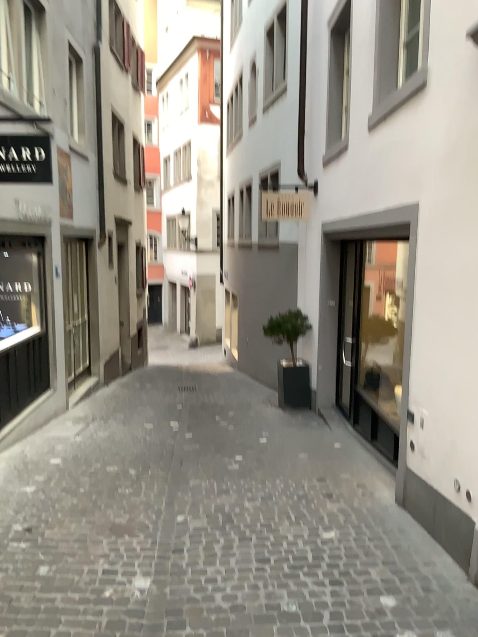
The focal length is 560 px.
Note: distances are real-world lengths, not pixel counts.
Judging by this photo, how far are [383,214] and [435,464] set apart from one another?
6.45ft

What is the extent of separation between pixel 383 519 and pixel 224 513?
1.12m

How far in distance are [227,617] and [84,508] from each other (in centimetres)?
174

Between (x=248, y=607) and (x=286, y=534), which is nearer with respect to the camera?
(x=248, y=607)

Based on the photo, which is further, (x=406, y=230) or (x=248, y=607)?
(x=406, y=230)

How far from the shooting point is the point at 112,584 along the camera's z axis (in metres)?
3.05

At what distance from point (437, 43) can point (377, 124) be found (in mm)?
1117

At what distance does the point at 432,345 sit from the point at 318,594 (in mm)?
1695

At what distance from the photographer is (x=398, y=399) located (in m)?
4.25

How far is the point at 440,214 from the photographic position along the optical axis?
344 centimetres

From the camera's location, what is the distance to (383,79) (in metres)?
4.54

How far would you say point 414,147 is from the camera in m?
3.89

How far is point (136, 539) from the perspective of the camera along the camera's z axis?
11.9 feet

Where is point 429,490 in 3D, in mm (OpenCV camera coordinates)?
(1242, 1119, 3613)

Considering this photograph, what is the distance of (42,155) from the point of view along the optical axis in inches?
177

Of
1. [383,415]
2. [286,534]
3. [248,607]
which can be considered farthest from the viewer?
[383,415]

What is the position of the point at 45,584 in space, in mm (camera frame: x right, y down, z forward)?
(-1048, 1438, 3006)

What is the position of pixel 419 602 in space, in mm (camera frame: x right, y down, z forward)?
(921, 1448, 2833)

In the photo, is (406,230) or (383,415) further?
(383,415)

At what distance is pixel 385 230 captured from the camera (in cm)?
450

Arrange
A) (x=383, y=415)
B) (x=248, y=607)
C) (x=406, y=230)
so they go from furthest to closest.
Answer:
(x=383, y=415)
(x=406, y=230)
(x=248, y=607)

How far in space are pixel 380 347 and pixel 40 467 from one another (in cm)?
318

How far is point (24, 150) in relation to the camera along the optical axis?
445 centimetres
